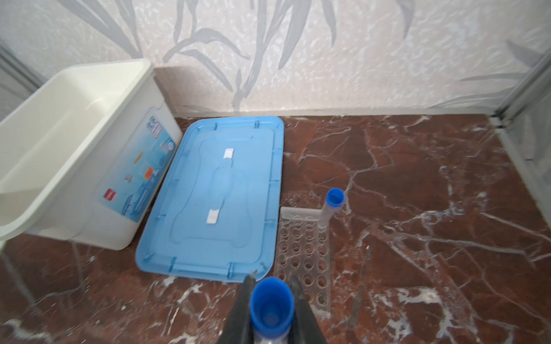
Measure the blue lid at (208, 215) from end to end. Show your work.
Real span ≈ 34.1 cm
Edges: (202, 278), (218, 118)
Apparent span = √((218 - 202)² + (278 - 118)²) = 161 px
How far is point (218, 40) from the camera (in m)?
0.412
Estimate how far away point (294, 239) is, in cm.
31.9
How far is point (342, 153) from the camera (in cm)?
39.7
